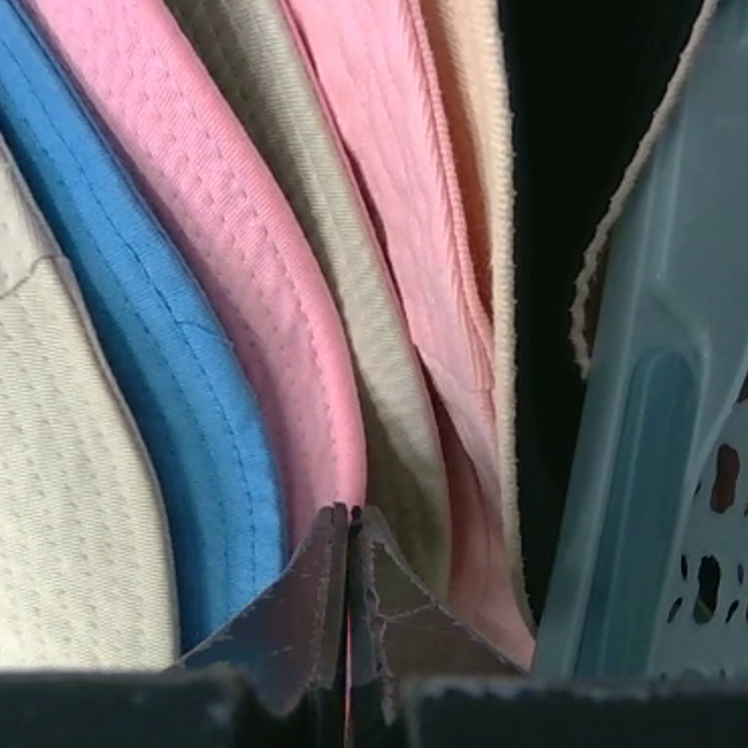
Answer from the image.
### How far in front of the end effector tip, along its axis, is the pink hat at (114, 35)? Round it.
roughly 5 cm

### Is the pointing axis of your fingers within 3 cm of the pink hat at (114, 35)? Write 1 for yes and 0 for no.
0

